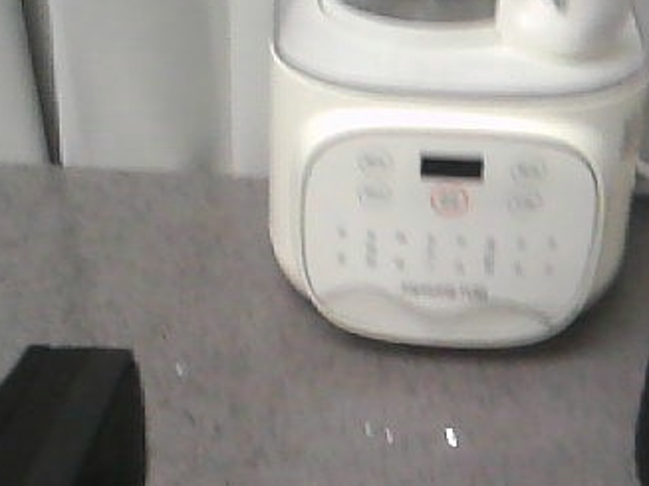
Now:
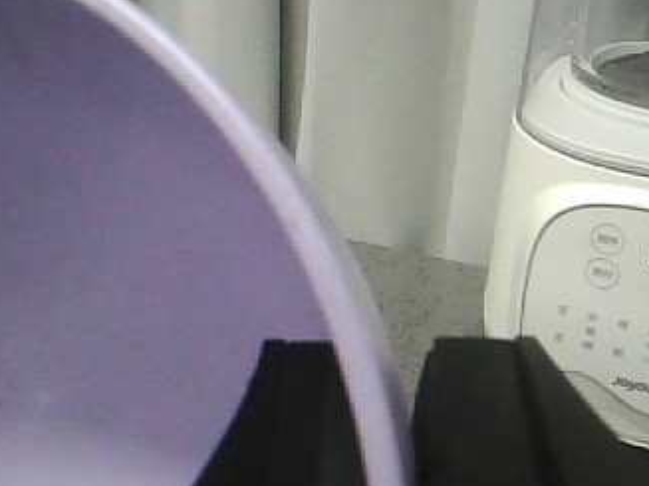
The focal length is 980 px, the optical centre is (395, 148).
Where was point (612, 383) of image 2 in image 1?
[398, 292]
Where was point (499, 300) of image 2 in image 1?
[281, 228]
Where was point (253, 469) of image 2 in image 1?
on the gripper
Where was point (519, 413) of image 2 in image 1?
on the gripper
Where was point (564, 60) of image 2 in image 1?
out of view
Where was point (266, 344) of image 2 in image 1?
on the gripper
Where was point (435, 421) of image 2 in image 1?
on the gripper
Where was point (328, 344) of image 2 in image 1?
on the gripper
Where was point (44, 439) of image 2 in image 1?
out of view
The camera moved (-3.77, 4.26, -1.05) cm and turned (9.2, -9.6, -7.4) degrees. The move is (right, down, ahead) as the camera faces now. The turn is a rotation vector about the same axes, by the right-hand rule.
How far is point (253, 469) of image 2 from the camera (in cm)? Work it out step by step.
Match in image 1: it moves with the camera, so can't triangulate
Depth: about 8.8 cm
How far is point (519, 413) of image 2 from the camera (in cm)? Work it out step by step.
Match in image 1: it moves with the camera, so can't triangulate
Depth: about 10.1 cm
